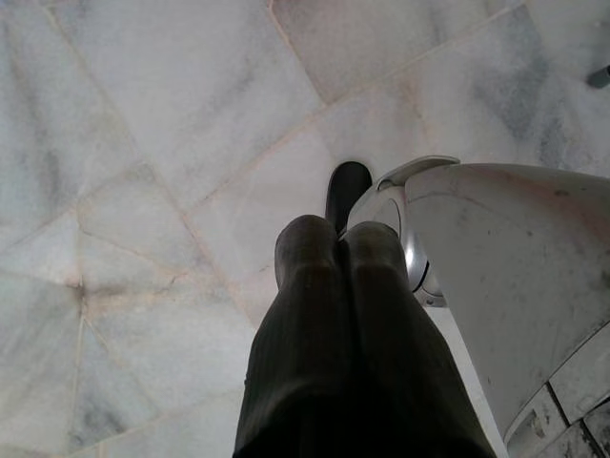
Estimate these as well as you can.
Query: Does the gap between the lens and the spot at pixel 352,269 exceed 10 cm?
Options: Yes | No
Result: No
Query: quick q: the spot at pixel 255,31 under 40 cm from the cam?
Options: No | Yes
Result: No
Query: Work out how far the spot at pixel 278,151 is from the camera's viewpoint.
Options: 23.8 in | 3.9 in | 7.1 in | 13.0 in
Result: 23.8 in
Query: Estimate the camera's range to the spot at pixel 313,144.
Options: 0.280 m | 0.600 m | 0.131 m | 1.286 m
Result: 0.600 m
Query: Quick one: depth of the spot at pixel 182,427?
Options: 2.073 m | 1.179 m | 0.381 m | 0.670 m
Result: 0.670 m
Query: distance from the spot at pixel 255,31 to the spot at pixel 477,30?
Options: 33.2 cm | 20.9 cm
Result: 33.2 cm
